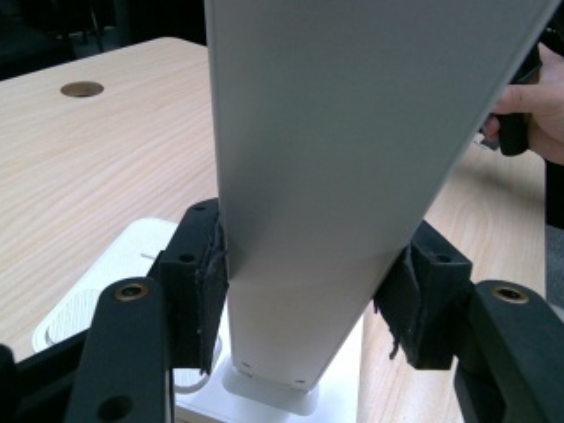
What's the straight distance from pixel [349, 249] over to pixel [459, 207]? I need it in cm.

About 31.5 centimeters.

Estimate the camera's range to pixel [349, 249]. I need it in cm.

About 8.3 centimeters.

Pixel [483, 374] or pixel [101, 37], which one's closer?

Pixel [483, 374].

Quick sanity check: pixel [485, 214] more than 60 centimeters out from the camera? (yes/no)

No.

